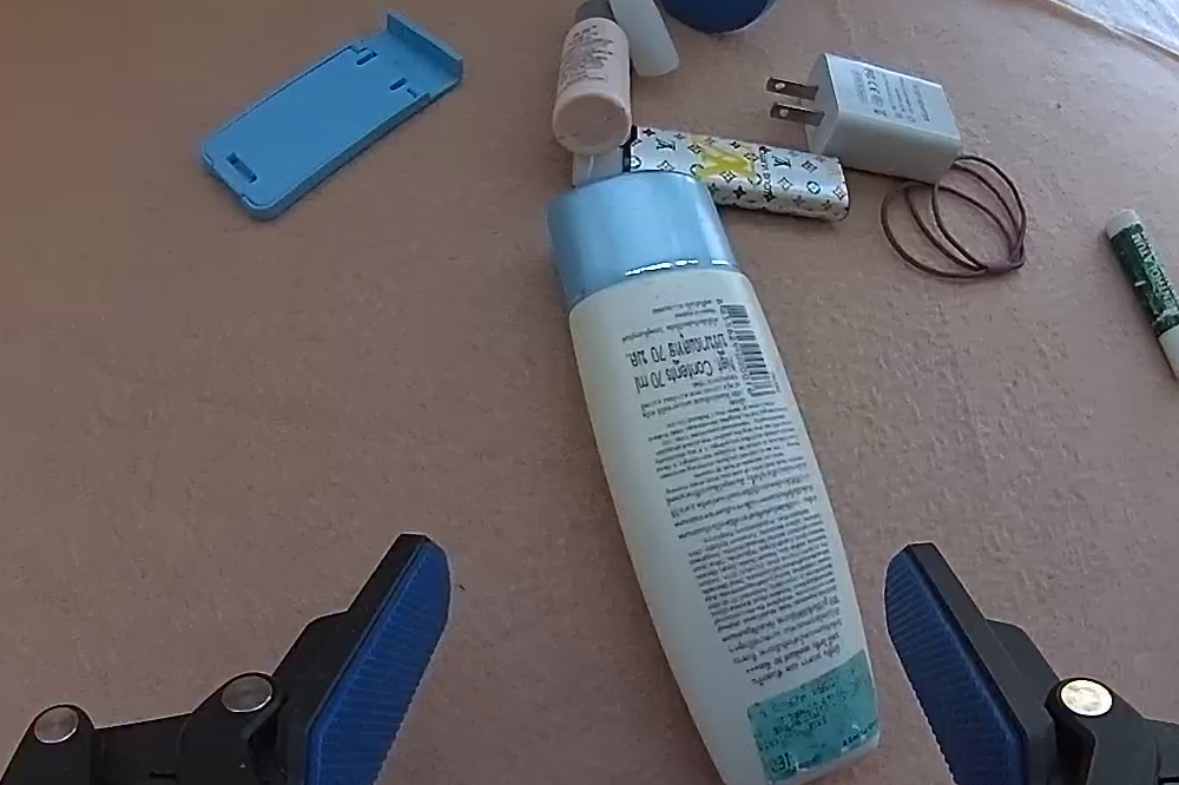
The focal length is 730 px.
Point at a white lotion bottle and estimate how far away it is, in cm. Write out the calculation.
Position in the image: (706, 454)
Endpoints: (616, 511), (811, 446)
Span in pixels = sqrt((811 - 616)**2 + (511 - 446)**2) = 206 px
Actual span ~ 4.4 cm
Distance from the camera = focal length * actual span / span in pixels = 730 * 4.4 / 206 = 15.6 cm
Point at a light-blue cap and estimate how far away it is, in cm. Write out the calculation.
Position in the image: (647, 221)
Endpoints: (552, 252), (716, 212)
Span in pixels = sqrt((716 - 552)**2 + (252 - 212)**2) = 169 px
Actual span ~ 4.0 cm
Distance from the camera = focal length * actual span / span in pixels = 730 * 4.0 / 169 = 17.3 cm
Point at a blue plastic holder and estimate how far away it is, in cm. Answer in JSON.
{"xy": [320, 119], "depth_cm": 18.3}
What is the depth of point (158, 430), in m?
0.14
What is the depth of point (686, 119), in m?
0.22
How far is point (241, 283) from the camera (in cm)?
16.2
